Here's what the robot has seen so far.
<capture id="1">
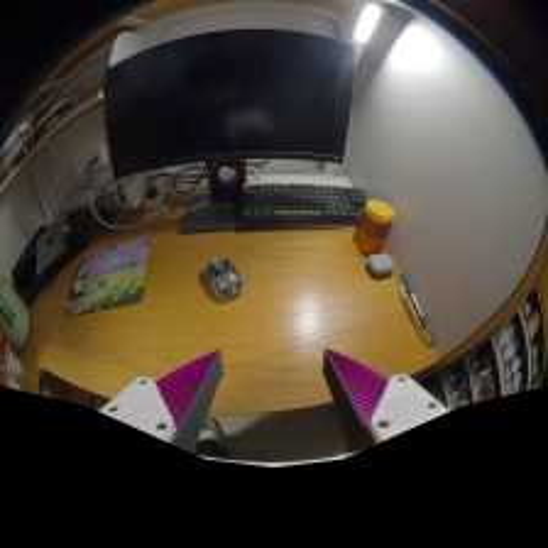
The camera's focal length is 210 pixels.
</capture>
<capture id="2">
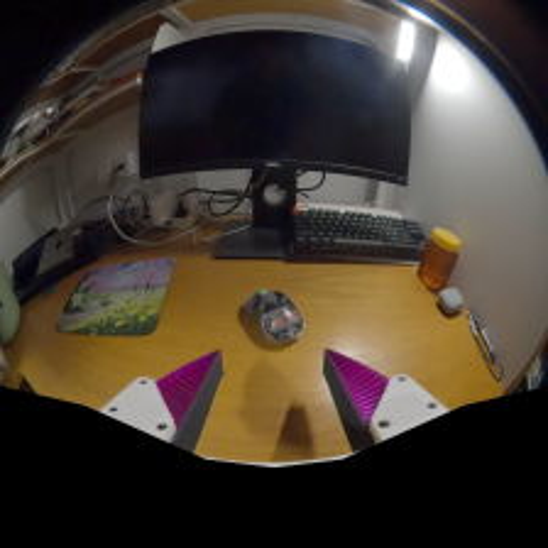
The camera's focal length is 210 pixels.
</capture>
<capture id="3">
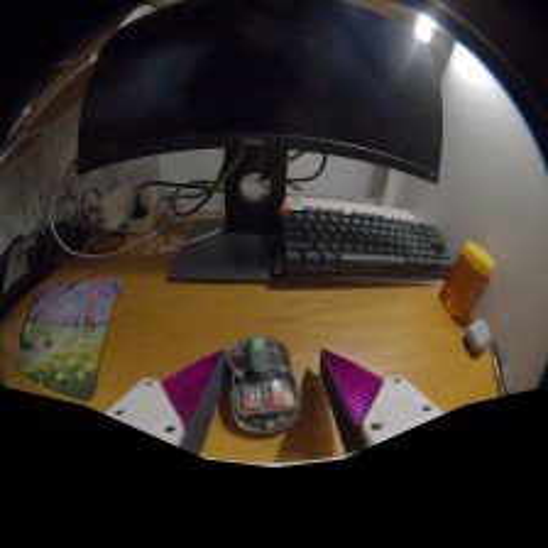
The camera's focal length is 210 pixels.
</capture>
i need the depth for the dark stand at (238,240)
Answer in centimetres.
36.3
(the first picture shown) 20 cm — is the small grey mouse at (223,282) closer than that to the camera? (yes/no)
no
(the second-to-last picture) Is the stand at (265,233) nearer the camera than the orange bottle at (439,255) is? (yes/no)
no
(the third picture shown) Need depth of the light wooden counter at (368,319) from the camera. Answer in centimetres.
25.9
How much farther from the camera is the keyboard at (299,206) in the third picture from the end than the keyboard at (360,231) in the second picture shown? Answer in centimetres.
8.4
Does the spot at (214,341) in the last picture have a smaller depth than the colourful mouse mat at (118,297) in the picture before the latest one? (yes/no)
yes
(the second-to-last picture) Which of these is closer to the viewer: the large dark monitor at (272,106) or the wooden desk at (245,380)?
wooden desk
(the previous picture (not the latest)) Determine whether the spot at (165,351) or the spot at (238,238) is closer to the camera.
spot at (165,351)
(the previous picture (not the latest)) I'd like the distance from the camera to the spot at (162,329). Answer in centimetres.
27.9
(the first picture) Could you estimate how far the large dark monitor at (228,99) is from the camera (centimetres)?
31.1
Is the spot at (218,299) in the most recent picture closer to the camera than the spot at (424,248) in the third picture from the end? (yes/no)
yes
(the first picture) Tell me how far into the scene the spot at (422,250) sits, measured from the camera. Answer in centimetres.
38.4
